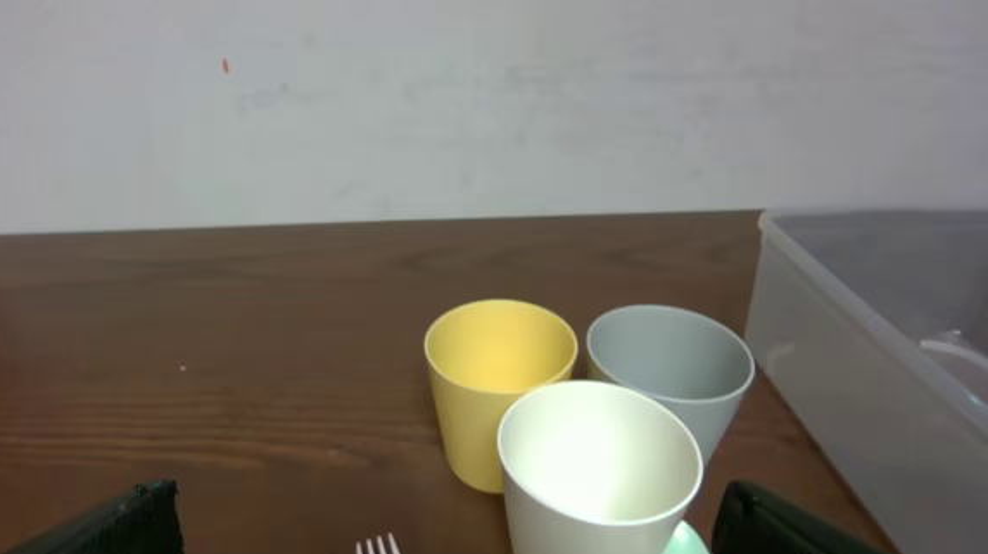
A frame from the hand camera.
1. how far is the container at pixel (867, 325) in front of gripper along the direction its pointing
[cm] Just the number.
15.5
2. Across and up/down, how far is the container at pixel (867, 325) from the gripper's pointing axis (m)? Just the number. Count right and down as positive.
0.198, 0.045
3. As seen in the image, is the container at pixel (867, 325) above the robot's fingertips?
yes
